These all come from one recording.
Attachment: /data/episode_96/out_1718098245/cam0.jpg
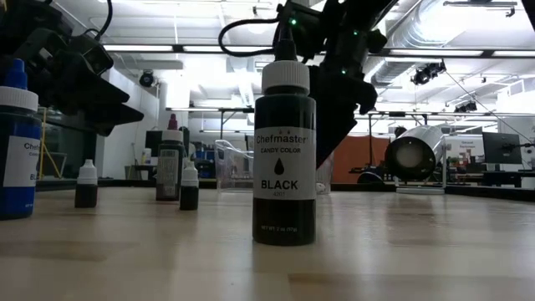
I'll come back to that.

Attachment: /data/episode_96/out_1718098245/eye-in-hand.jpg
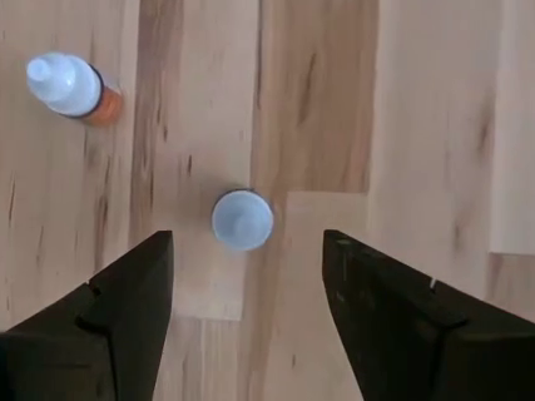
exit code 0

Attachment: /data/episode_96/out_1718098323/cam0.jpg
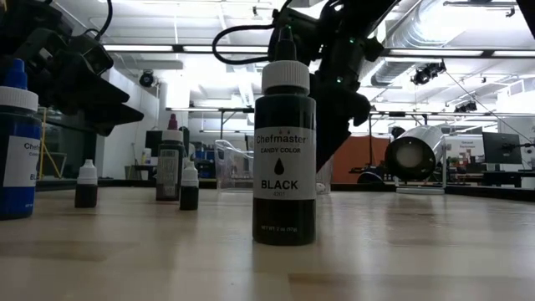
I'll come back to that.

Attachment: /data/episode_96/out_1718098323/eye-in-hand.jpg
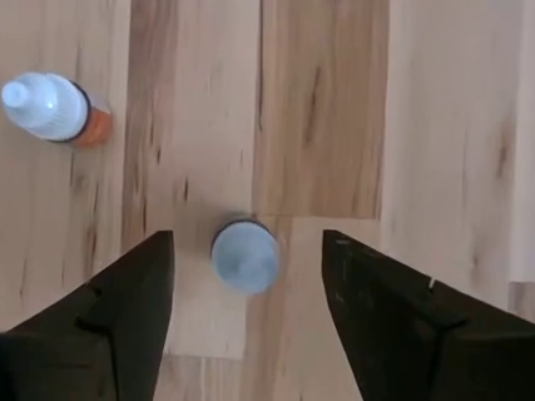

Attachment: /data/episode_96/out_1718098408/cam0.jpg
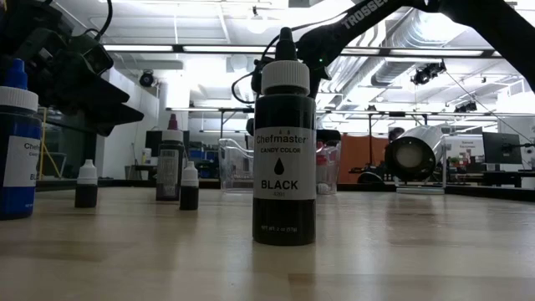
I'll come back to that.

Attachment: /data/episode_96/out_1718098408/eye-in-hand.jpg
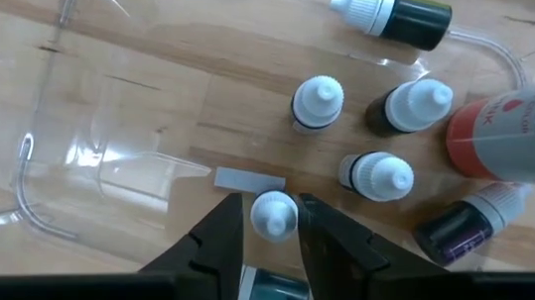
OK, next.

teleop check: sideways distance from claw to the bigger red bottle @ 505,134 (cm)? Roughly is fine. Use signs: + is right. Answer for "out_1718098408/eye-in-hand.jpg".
8
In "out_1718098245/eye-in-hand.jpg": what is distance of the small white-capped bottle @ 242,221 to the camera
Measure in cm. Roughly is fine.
11
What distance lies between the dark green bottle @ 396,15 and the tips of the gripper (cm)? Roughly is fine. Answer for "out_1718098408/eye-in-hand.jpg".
10
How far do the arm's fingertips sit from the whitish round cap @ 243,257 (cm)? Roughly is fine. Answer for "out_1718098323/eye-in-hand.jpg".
1
